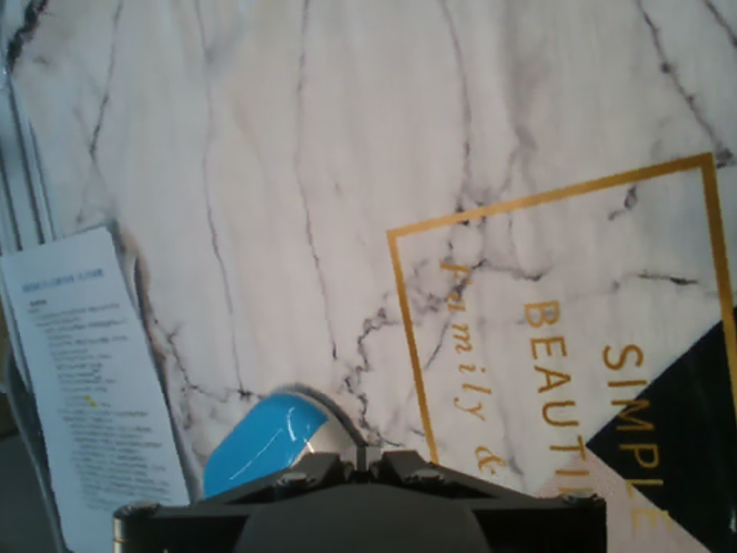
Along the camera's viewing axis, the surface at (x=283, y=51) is sixteen inches out.
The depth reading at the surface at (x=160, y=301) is twenty-one inches.
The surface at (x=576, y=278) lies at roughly thirteen inches from the camera.
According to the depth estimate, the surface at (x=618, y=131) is twelve inches from the camera.
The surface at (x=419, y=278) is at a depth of sixteen inches.
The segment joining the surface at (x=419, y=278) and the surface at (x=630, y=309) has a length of five inches.
